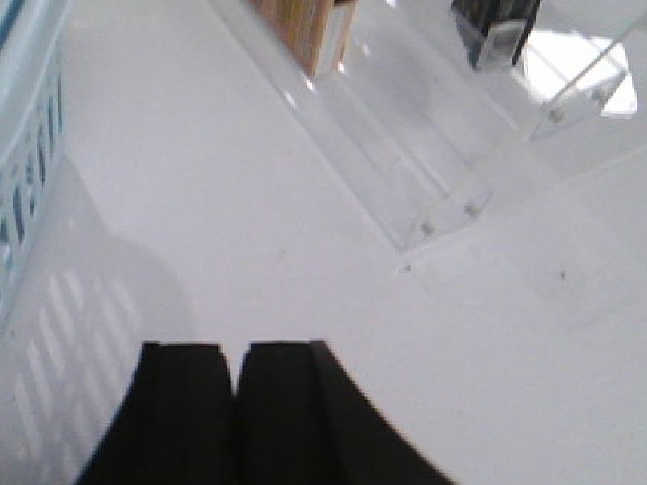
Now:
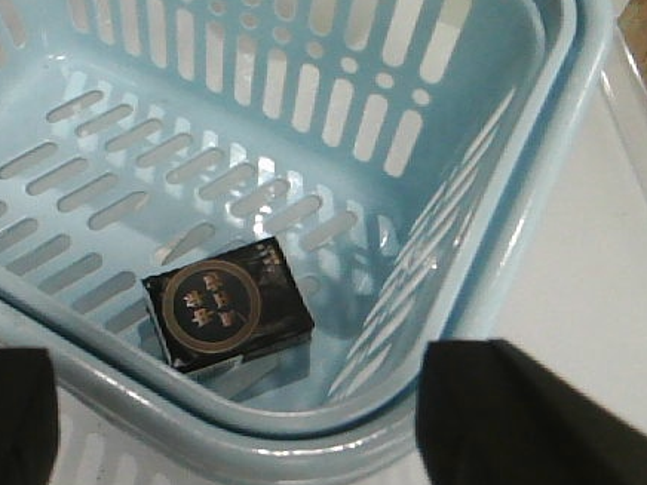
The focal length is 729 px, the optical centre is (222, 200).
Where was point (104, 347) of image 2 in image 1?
out of view
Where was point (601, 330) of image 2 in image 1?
[247, 178]
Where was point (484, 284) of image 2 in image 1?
[5, 51]
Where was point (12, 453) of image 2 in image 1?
on the gripper
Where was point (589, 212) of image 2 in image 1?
[219, 95]
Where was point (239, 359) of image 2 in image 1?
out of view
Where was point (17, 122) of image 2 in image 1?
out of view
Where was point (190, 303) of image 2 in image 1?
out of view
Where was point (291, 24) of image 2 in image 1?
out of view
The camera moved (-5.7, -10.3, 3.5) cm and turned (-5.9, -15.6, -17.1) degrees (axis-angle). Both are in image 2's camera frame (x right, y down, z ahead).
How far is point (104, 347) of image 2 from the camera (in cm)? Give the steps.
Match in image 1: out of view, so can't triangulate
Depth ≈ 20.0 cm
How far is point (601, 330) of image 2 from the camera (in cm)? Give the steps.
Match in image 1: (247, 178)
Lens distortion: small
Corrected for the turn = (247, 178) rotated by (5.9, 15.6, 17.1) degrees = (468, 140)
Disparity in y = 140 - 330 = -190 px
Pixels from centre = 140 - 200 = -60 px
Depth = (focal length · move down - pixels from centre · move ahead) / disparity = (729 · (-10.3) - (-60) · 3.5) / (-190) = (-7508.7 - (-210)) / (-190) = -7298.7 / (-190) = 38.4 cm
